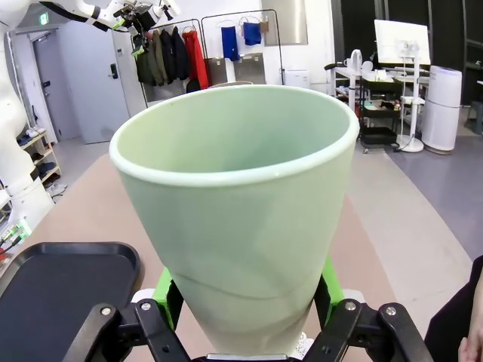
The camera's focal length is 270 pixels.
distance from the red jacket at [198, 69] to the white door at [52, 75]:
2.700 metres
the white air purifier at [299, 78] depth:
3.481 metres
